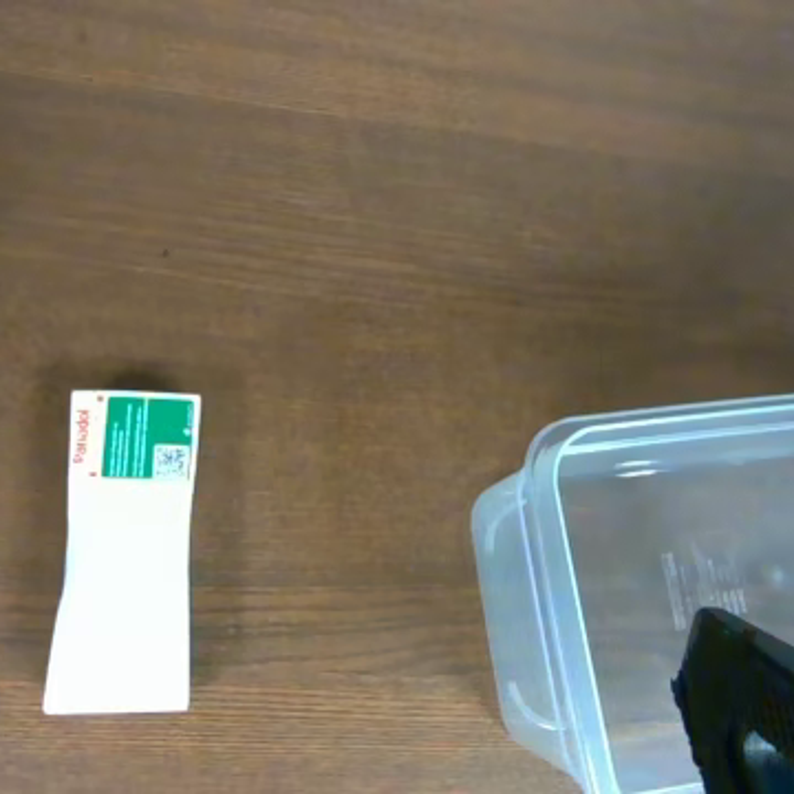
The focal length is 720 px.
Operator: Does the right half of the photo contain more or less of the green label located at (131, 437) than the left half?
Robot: less
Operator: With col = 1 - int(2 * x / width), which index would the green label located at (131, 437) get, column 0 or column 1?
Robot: column 1
